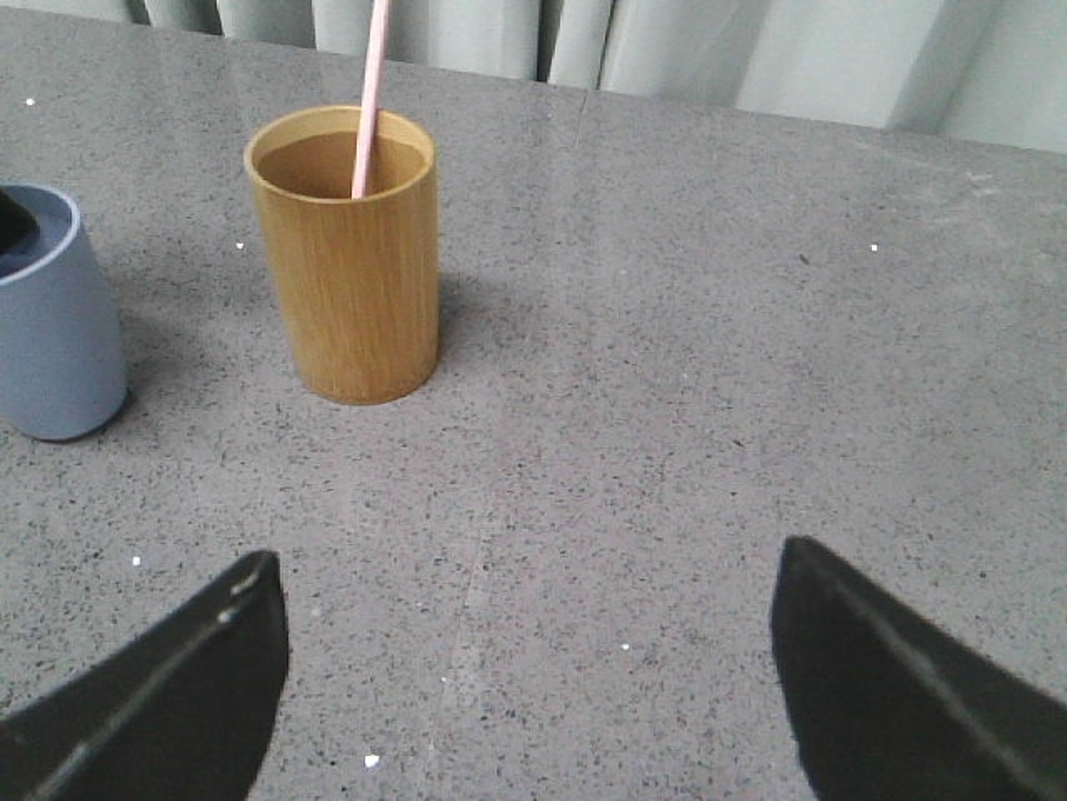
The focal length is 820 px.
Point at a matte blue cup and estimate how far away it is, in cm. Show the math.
Location: (60, 341)
Edge pixels: (63, 194), (63, 439)
Span in the image = 439 − 194 = 245 px
Actual span ≈ 11.2 cm
Depth = focal length × actual span ÷ span in the image = 820 × 11.2 ÷ 245 = 37.5 cm
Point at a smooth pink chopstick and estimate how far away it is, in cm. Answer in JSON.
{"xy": [372, 107], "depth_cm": 37.9}
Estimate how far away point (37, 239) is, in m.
0.375
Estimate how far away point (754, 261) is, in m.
0.538
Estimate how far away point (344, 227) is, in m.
0.342
